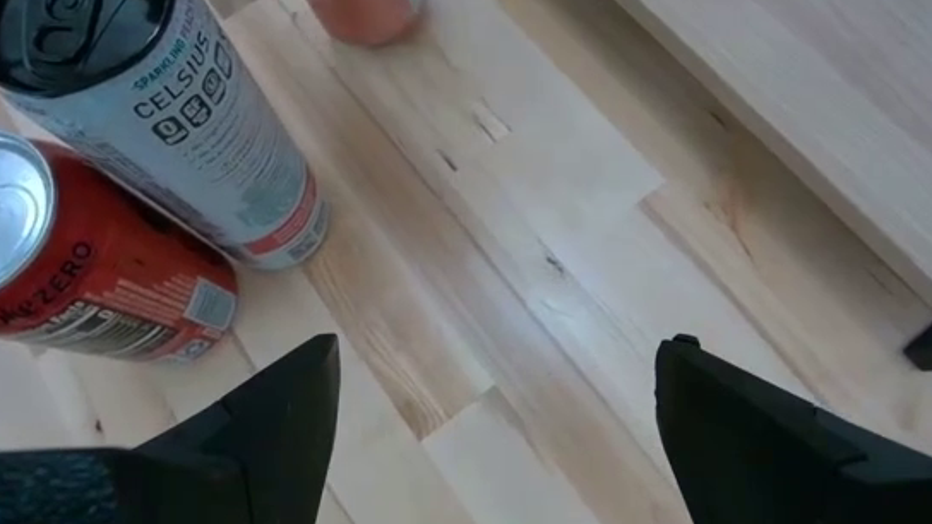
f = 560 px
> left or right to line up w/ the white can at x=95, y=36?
left
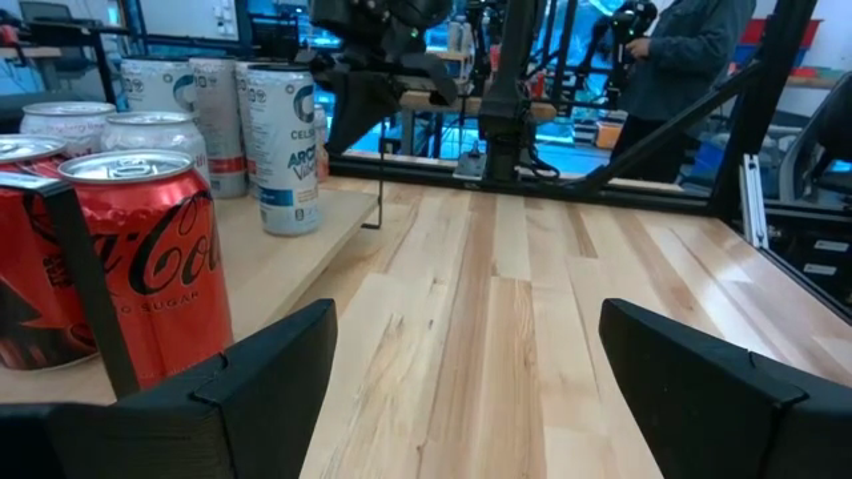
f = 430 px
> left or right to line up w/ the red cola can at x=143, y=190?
left
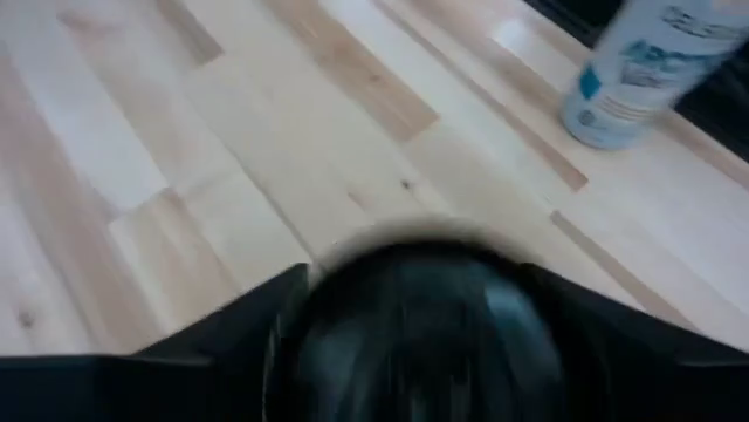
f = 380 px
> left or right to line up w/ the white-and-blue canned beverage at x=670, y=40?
right
